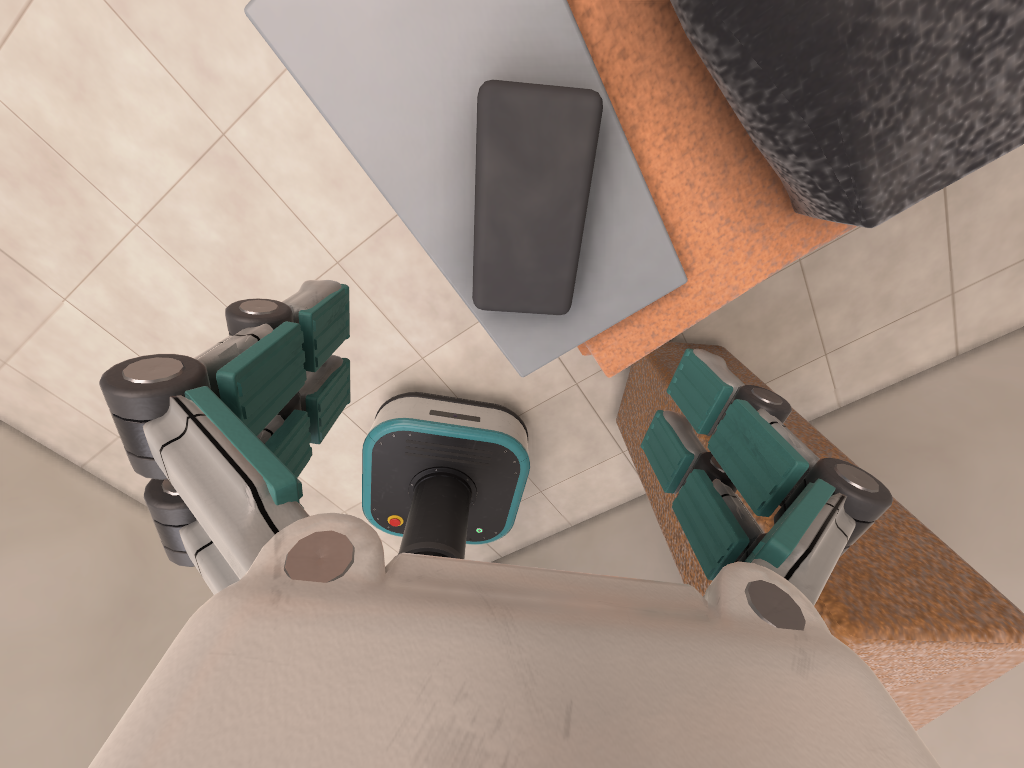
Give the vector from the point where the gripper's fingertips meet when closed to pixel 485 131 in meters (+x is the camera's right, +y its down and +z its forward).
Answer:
(-0.015, -0.136, 0.067)

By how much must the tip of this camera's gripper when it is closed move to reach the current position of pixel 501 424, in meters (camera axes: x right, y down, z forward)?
(-0.030, 0.116, 0.935)

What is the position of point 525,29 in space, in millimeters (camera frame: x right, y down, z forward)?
(7, -197, 216)

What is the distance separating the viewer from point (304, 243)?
37.97 inches

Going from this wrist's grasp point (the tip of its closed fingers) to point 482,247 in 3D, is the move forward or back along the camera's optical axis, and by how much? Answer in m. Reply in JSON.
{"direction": "forward", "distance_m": 0.098}

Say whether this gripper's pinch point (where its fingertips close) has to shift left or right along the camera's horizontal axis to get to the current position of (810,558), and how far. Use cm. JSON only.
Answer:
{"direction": "right", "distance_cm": 5.2}

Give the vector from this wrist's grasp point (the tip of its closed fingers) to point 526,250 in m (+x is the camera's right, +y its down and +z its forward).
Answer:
(0.009, -0.081, 0.099)

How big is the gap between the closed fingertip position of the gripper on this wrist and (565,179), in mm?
144

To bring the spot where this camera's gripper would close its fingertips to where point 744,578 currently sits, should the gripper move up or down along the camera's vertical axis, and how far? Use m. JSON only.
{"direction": "down", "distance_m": 0.033}

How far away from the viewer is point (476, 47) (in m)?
0.220

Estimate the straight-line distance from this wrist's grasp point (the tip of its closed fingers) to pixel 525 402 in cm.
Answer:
107.4

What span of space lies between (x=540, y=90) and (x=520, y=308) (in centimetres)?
12.1

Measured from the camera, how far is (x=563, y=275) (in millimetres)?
257

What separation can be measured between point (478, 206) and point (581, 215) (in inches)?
2.49

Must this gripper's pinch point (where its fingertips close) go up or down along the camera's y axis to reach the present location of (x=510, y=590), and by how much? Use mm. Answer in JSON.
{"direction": "down", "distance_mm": 31}

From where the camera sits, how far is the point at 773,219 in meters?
0.279

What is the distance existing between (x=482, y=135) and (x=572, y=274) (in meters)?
0.096

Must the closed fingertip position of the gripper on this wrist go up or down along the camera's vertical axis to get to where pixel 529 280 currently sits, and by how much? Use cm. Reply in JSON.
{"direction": "up", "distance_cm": 6.5}

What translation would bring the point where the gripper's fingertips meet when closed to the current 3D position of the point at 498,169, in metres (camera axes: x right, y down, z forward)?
(-0.008, -0.120, 0.076)

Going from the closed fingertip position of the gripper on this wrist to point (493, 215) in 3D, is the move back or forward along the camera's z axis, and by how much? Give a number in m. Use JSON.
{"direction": "forward", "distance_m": 0.088}
